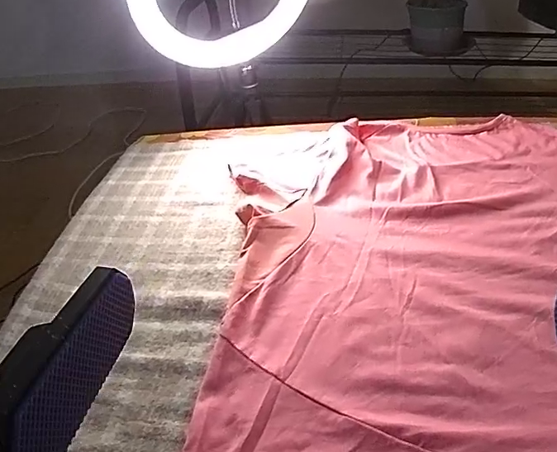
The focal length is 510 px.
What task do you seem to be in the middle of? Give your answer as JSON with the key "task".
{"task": "handling a garment laid out on a table, probably to fold or flatten it"}

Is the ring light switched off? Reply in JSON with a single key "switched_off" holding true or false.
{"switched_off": false}

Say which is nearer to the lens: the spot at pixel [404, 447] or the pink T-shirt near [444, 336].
It's the spot at pixel [404, 447].

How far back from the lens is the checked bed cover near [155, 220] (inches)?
That's 21.4 inches.

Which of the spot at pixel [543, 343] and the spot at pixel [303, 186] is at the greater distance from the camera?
The farther one is the spot at pixel [303, 186].

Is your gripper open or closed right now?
Open

